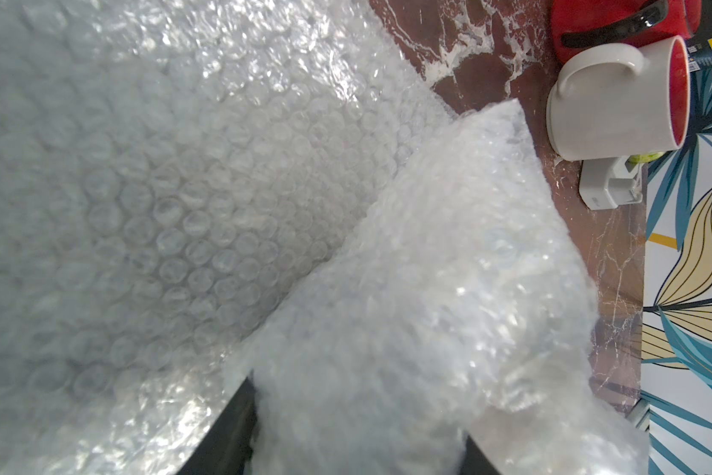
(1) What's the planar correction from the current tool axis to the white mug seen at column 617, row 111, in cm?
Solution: The sideways and vertical offset from the gripper's axis to the white mug seen at column 617, row 111 is 23.8cm to the right and 5.5cm up.
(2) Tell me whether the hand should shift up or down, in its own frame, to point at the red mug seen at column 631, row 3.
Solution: For pointing at the red mug seen at column 631, row 3, the required vertical shift in the gripper frame is up.
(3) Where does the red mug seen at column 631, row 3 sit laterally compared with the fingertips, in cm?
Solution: 23.8cm to the right, more or less.
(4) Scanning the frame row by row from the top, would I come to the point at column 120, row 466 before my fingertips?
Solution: No.
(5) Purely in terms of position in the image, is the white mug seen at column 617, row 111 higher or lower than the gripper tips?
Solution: The white mug seen at column 617, row 111 is higher in the image.
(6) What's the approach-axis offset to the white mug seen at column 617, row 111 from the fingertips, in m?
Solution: Something like 0.188m.
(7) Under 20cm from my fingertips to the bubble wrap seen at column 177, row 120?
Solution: Yes
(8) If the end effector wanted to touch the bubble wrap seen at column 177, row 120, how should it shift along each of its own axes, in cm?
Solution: Go 5.8cm to the left, 7.0cm up and 4.7cm forward.
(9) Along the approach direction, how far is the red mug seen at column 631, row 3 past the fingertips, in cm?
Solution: Estimated 21.3cm.
